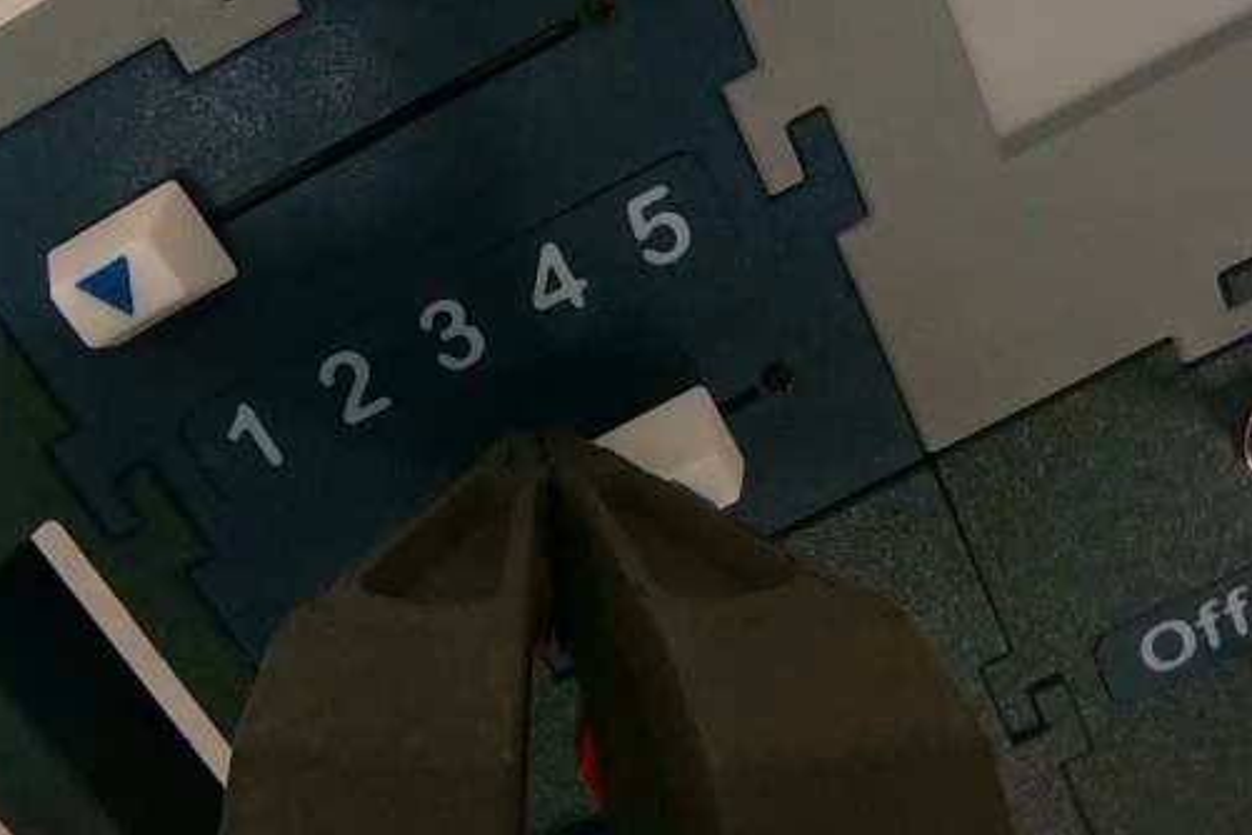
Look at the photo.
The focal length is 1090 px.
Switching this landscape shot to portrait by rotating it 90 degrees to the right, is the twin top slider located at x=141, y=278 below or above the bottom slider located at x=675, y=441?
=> Above.
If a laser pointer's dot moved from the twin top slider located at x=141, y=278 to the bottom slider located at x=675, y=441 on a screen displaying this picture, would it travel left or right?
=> Right.
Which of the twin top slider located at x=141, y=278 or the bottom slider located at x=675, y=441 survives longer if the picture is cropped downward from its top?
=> The bottom slider.
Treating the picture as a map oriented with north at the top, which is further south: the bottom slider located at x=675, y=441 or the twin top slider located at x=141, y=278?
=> The bottom slider.
